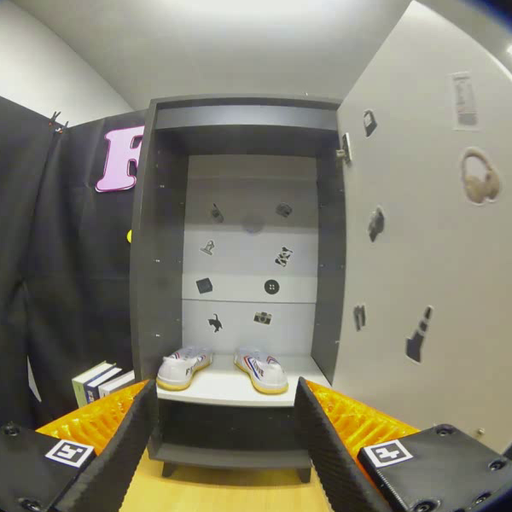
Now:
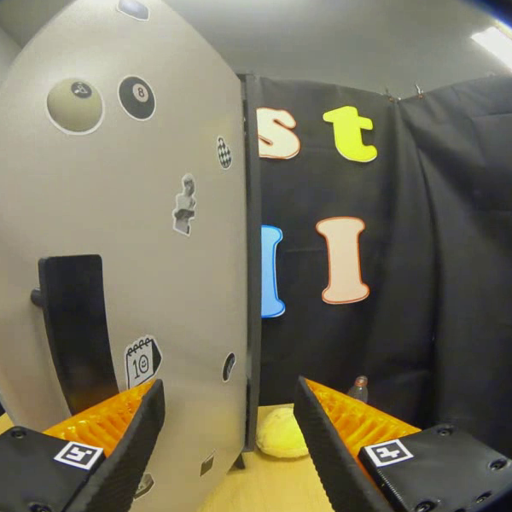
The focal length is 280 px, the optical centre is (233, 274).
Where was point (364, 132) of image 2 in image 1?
hidden
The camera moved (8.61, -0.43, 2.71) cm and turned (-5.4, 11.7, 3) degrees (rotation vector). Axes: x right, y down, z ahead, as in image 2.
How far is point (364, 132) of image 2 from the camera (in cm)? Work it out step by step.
Same point in image 1: hidden, so can't triangulate
Estimated depth ≈ 84.2 cm
